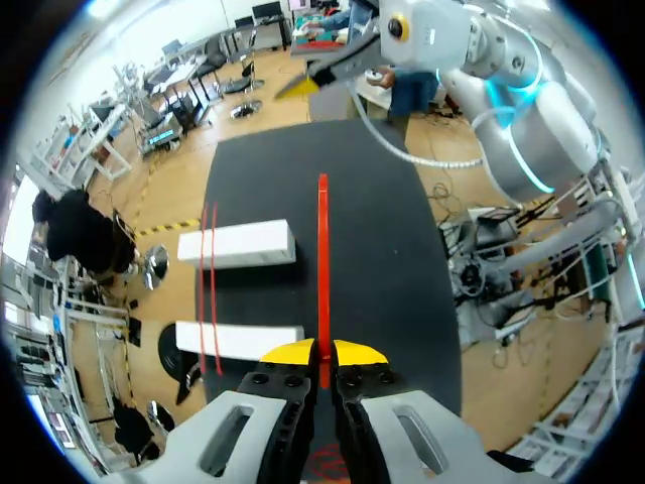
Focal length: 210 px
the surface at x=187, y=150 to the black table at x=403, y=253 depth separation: 1.225 m.
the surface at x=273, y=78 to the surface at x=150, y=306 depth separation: 0.958 m.
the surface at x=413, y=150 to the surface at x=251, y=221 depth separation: 1.067 m.
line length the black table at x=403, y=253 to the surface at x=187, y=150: 2.350 m.
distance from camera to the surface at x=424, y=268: 0.515 m.
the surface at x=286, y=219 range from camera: 0.567 m.
